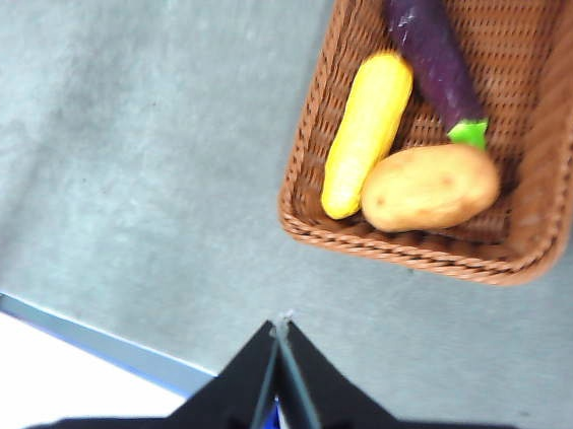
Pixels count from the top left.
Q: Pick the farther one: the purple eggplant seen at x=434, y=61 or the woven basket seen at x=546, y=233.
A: The purple eggplant.
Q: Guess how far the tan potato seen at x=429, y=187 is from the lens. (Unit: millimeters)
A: 306 mm.
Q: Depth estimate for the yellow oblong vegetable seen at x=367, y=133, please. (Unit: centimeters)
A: 34.8 cm.
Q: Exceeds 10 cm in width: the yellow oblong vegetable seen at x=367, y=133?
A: No.
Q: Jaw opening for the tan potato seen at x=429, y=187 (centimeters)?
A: 5.8 cm.
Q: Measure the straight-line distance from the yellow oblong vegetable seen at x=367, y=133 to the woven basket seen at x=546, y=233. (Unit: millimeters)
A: 143 mm.
